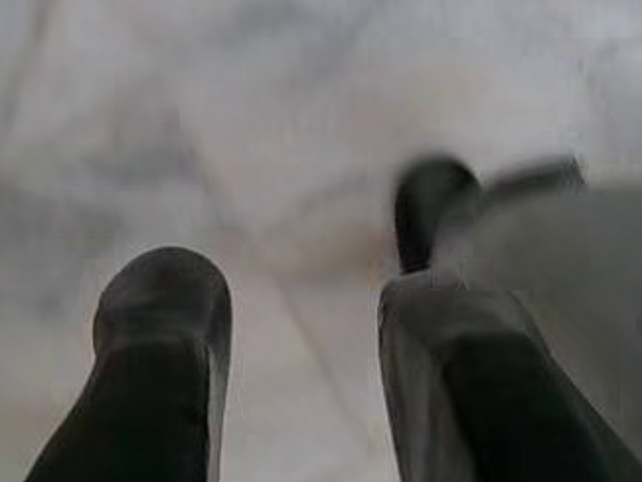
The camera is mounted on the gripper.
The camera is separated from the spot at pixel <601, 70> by 58.6 centimetres.
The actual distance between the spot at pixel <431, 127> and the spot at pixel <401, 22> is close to 7.8 centimetres.
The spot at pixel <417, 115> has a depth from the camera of 60.5 centimetres.
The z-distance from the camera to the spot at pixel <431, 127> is 60.6 centimetres.
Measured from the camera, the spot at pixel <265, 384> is 64.9 centimetres away.
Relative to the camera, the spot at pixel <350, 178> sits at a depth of 61.5 centimetres.
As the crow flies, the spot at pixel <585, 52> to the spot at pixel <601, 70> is 1.7 centimetres.
